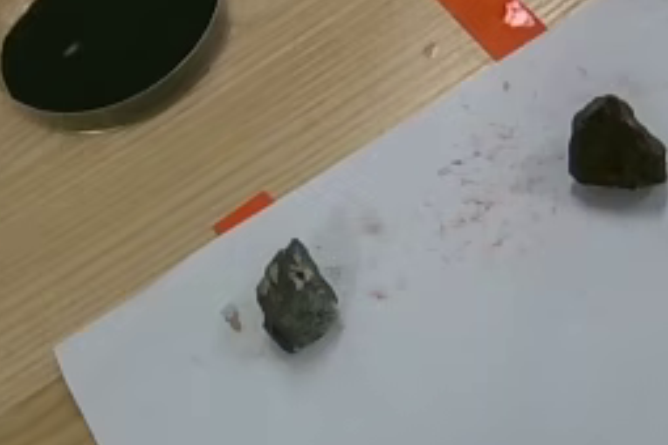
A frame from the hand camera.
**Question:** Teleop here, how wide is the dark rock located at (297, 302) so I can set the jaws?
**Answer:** about 0.02 m

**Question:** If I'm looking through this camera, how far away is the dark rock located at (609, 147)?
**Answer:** about 0.28 m

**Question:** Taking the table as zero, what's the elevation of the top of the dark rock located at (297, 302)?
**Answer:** about 0.02 m

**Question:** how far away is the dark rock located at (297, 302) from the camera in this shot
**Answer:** about 0.28 m

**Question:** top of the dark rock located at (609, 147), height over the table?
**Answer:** about 0.02 m

